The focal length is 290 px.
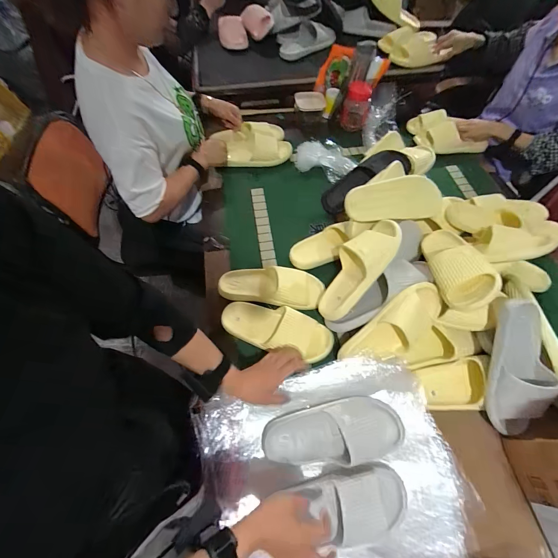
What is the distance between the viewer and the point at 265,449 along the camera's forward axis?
55.5 cm

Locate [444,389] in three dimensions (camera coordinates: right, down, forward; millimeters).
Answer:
(352, 235, 617)

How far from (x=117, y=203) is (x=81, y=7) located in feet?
1.742

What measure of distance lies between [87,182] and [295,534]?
1418 mm

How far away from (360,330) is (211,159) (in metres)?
0.654

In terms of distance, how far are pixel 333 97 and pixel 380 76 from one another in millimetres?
171

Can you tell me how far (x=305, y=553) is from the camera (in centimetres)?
40.4

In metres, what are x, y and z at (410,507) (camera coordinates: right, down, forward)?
(0.230, 0.400, 0.509)

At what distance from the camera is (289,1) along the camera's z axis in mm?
1067

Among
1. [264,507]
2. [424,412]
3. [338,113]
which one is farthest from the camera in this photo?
[338,113]

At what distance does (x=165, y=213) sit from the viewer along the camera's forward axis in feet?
2.931

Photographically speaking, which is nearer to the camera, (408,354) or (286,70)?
(408,354)

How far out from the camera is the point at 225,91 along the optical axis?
3.472 feet

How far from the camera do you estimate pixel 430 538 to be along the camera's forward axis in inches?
19.10

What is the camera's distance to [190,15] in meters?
1.144

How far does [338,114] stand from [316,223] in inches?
17.66

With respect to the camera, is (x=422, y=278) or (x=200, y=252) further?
(x=200, y=252)

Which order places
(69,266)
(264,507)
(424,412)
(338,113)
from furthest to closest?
1. (338,113)
2. (69,266)
3. (424,412)
4. (264,507)

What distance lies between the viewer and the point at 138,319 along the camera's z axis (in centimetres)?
71.2

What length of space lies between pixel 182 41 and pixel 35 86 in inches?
39.93

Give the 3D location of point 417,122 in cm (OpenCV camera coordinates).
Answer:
(48.5, -54.9, 102.2)

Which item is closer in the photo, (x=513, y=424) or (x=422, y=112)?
(x=513, y=424)

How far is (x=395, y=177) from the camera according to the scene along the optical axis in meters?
0.714
